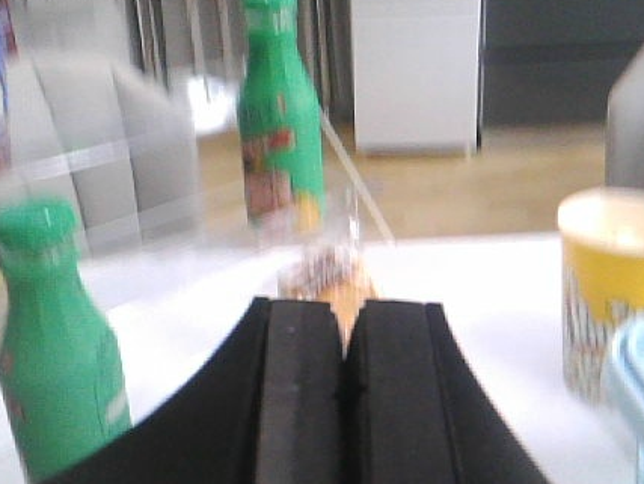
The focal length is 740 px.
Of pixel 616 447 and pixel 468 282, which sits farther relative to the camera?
pixel 468 282

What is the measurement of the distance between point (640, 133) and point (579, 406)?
1178 mm

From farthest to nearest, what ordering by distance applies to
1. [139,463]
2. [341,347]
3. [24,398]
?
[24,398]
[341,347]
[139,463]

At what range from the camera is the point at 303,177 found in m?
0.583

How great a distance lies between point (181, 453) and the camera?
0.256 ft

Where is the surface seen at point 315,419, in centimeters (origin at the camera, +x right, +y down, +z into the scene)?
(-0.1, 2.0, 8.8)

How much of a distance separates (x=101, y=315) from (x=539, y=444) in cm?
40.6

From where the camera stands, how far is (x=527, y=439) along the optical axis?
0.664 m

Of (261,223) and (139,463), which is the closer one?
(139,463)

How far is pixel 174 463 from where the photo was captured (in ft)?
0.250

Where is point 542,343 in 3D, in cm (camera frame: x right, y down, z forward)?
(23.4, 10.7, 79.1)

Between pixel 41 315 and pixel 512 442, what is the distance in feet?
1.221

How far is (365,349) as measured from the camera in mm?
98

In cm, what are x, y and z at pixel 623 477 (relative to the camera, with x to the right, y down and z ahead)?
(24.6, 19.0, 61.4)

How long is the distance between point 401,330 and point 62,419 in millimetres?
371

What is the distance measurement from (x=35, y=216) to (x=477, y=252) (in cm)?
68.5

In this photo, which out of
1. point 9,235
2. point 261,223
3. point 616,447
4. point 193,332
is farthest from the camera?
point 193,332

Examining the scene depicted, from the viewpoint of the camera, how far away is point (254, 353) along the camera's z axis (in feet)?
0.328

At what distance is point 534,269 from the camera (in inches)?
36.55

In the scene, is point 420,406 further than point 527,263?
No

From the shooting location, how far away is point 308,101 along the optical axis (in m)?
0.560

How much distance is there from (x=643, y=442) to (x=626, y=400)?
0.028 m

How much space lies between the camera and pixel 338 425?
0.088m
